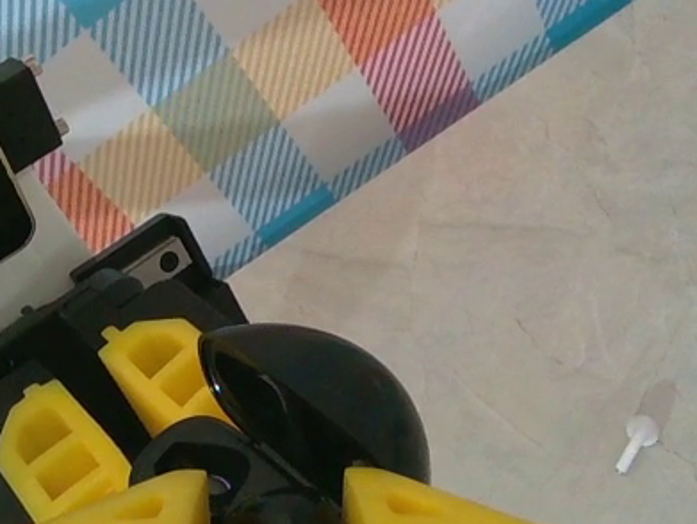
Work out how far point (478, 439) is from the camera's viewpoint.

44.1 cm

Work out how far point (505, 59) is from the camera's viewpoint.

70.8 cm

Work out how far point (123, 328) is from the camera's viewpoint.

15.2 cm

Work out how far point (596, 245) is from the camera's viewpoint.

49.5 cm

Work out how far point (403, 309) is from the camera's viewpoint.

53.9 cm

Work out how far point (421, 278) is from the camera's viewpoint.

54.9 cm

